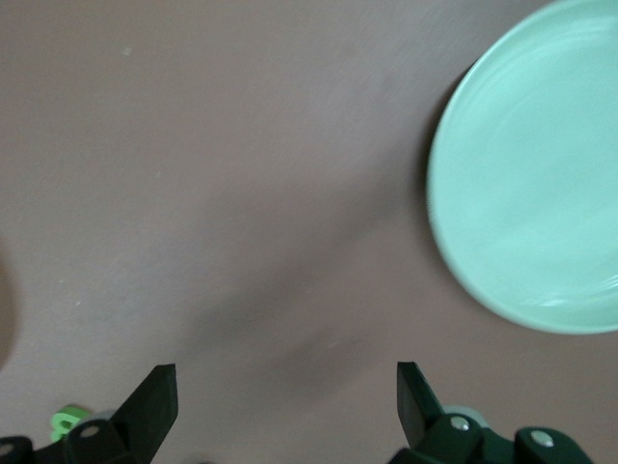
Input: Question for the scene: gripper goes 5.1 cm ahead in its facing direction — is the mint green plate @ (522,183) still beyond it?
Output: Yes
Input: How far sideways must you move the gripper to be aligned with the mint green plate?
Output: 14.9 cm to the right
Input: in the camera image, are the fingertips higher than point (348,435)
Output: Yes
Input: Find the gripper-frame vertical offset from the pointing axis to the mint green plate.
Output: 8.3 cm up
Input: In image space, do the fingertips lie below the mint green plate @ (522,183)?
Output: Yes
